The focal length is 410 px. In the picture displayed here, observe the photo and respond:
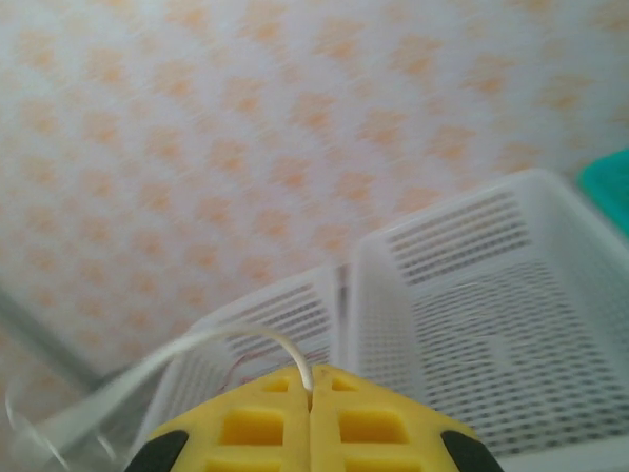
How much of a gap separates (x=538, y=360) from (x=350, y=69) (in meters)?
0.392

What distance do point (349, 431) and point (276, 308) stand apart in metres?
0.538

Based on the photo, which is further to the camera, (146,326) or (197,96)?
(146,326)

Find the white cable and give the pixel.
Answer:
(179, 346)

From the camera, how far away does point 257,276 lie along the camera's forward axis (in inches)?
27.73

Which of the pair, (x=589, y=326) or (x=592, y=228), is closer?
(x=592, y=228)

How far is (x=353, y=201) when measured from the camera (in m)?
0.609

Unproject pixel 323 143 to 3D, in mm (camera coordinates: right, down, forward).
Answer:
(13, -127, 566)

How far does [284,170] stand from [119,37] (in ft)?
0.891

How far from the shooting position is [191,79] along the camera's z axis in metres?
0.537

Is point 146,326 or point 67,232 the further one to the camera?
point 146,326

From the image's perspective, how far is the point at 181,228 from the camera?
0.668 meters

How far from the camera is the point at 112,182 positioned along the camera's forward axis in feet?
2.089

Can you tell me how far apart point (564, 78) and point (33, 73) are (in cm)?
69.0

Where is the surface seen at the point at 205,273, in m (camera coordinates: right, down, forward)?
(-0.188, 0.065, 0.713)

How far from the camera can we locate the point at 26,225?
700mm

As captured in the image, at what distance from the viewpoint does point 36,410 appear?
791 millimetres

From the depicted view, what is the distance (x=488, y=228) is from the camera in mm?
532
